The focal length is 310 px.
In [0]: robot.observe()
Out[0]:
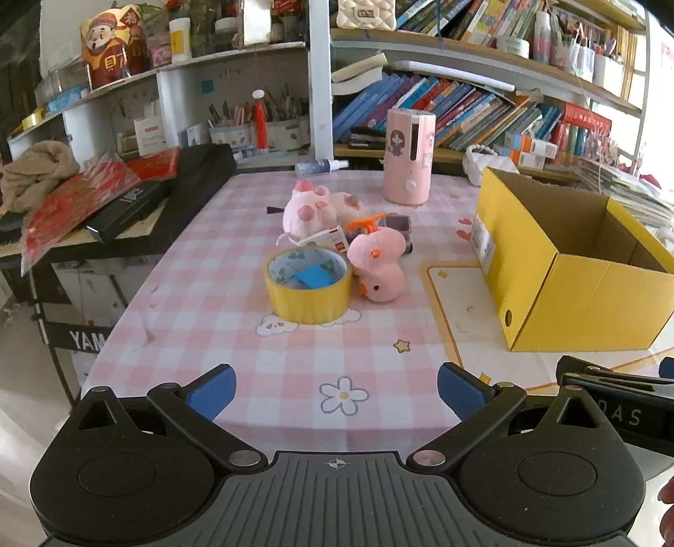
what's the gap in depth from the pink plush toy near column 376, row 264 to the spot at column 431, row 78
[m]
0.303
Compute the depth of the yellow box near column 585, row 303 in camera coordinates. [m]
0.229
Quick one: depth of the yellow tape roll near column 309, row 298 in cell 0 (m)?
0.301
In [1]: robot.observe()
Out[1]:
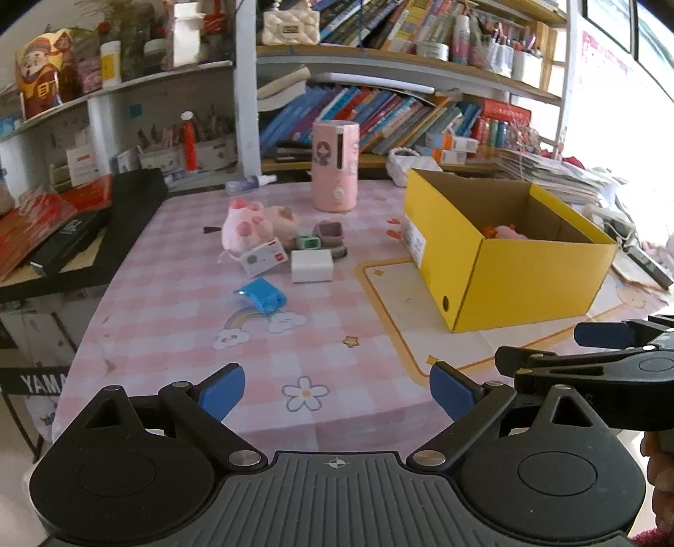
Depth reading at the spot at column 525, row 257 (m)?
0.277
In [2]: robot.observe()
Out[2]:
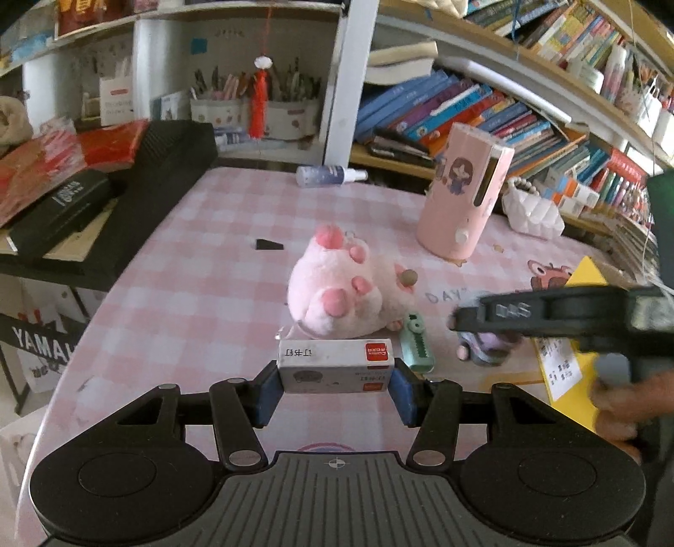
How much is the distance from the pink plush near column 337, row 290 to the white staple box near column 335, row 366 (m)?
0.103
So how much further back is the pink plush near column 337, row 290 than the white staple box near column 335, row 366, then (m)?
0.098
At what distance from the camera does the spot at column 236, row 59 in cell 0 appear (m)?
0.746
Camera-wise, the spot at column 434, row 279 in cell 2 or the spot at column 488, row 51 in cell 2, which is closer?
spot at column 434, row 279 in cell 2
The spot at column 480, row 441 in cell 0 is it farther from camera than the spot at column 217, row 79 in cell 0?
No.
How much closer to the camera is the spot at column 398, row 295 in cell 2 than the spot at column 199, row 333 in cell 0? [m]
0.060
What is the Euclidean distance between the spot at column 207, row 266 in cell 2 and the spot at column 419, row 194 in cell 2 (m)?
0.431
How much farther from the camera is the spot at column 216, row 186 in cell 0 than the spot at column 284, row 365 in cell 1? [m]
0.318
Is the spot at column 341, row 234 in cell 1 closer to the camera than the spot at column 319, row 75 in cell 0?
Yes.
